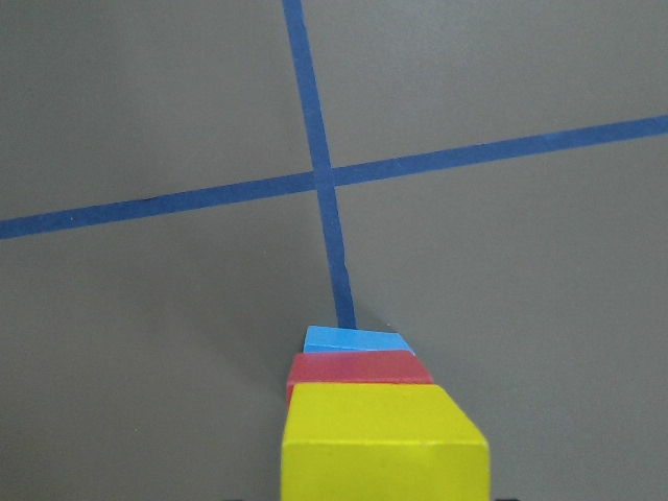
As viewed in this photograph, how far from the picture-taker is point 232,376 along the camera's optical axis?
26.5 cm

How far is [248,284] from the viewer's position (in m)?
0.264

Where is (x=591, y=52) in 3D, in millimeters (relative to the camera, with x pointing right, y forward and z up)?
(141, 264, 109)

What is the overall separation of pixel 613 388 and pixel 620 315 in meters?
0.041

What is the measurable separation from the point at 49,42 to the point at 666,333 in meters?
0.373

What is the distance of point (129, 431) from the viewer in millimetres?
265

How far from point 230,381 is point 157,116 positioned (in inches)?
5.87

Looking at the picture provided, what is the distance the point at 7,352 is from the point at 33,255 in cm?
5.5

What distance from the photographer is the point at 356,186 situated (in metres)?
0.264

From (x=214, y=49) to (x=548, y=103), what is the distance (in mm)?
184

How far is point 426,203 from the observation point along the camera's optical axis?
265 mm

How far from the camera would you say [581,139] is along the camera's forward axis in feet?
0.870

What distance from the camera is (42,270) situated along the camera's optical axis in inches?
10.32

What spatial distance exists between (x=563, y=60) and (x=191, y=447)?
0.294 m

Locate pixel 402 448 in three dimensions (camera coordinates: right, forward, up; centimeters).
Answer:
(1.7, 11.8, -4.8)

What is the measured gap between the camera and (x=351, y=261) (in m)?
0.265

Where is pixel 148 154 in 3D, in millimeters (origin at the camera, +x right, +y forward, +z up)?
(-100, 262, 53)

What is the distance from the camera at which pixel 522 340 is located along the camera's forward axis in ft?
0.877
